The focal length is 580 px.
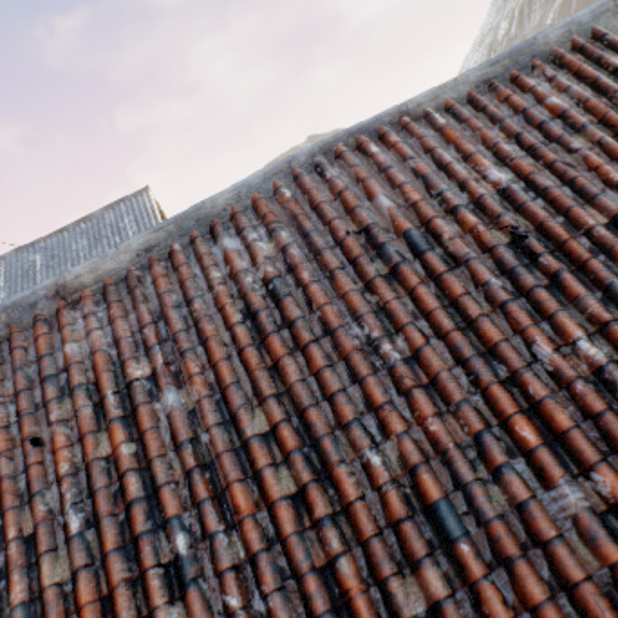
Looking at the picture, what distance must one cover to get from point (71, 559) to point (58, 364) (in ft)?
4.52

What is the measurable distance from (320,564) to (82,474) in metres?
1.65

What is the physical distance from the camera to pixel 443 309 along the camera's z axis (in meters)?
3.91

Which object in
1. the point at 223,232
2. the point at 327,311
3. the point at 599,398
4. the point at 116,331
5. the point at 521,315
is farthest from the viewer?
the point at 223,232

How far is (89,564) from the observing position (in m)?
3.52

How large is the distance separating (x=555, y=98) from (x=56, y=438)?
4.56 m

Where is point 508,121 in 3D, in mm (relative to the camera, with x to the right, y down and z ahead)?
(1571, -1507, 4596)

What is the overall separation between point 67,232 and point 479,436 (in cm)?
1587

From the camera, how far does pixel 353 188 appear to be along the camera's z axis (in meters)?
4.56

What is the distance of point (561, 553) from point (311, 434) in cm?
139

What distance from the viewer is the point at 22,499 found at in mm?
3828

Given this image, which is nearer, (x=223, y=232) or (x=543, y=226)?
(x=543, y=226)

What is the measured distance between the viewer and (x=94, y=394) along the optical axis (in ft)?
13.5

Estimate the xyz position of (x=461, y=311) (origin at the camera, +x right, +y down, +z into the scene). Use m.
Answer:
(0.97, -0.01, 3.89)

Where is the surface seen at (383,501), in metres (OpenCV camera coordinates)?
(0.39, 1.03, 3.40)

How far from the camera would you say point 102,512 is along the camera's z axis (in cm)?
364

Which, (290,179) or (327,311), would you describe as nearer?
(327,311)

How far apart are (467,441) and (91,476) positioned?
2.33m

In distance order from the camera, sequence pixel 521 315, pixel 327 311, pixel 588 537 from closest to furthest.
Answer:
1. pixel 588 537
2. pixel 521 315
3. pixel 327 311

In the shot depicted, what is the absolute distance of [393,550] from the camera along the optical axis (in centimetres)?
330

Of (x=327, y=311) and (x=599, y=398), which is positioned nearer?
(x=599, y=398)

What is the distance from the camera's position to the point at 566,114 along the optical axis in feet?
14.9

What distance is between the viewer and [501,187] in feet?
14.1
